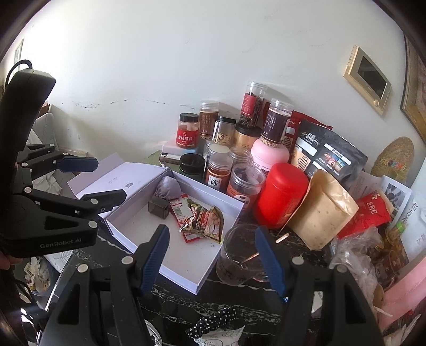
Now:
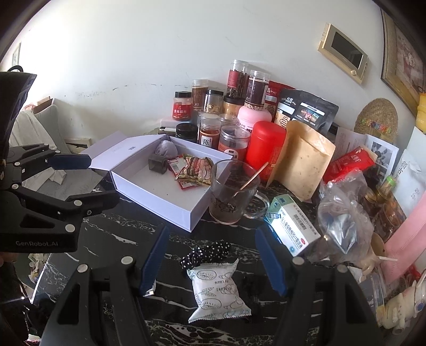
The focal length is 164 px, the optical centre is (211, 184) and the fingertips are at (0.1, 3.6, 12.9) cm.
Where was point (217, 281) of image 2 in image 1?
out of view
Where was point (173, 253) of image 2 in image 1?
[178, 316]
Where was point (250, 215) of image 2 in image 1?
[259, 278]
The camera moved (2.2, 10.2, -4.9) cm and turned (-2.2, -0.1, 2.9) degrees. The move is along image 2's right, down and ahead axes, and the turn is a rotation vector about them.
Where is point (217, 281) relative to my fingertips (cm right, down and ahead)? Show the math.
Match in image 1: out of view, so can't triangulate
Depth by eye ≈ 19.9 cm
Right of the camera ≈ 0.8 cm
Down from the camera ≈ 13.6 cm
From the fingertips = (right, down, depth) - fingertips = (0.8, 13.6, 19.9) - (0.1, 3.6, 12.9) = (0.7, 10.0, 7.0) cm
Would the fingertips close on that exact spot? no
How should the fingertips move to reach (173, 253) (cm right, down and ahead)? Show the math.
Match in image 1: (178, 316)
Lens distortion: too large to triangulate
Depth by eye ≈ 27.3 cm
Right of the camera ≈ -6.8 cm
Down from the camera ≈ 12.5 cm
From the fingertips = (right, down, depth) - fingertips = (-6.8, 12.5, 27.3) - (0.1, 3.6, 12.9) = (-6.9, 8.9, 14.4) cm
Would the fingertips close on that exact spot? no
